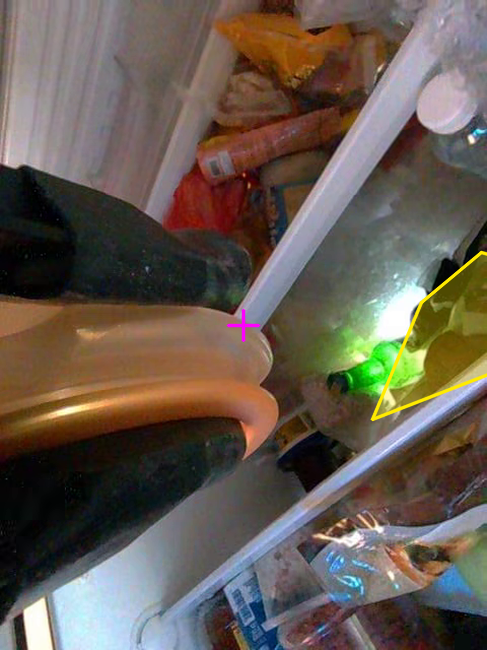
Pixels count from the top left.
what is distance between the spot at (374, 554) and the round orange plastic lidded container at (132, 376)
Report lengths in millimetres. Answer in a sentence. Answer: The 3D distance between the spot at (374, 554) and the round orange plastic lidded container at (132, 376) comes to 229 mm.
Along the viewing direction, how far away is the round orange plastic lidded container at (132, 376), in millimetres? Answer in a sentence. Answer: In camera coordinates, the round orange plastic lidded container at (132, 376) has a depth of 70 mm.
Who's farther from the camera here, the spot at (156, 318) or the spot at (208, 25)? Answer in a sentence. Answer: Checking the spot at (156, 318) against the spot at (208, 25), the farther from the camera turns out to be the spot at (208, 25).
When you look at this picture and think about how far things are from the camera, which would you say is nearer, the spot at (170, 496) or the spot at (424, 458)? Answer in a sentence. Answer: When the spot at (170, 496) and the spot at (424, 458) are compared by distance to the camera, the closer is the spot at (170, 496).
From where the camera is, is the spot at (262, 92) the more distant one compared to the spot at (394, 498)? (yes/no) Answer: Yes
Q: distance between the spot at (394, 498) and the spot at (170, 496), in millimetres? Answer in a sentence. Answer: The 3D distance between the spot at (394, 498) and the spot at (170, 496) comes to 191 mm.
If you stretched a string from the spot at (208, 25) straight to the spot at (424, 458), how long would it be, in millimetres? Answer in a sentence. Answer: The 3D distance between the spot at (208, 25) and the spot at (424, 458) comes to 402 mm.
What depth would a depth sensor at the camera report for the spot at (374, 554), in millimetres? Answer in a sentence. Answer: From the viewpoint of this photo, the spot at (374, 554) is 238 mm away.
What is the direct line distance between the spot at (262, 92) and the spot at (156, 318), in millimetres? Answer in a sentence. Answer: Taking depth into account, the spot at (262, 92) and the spot at (156, 318) are 386 mm apart.
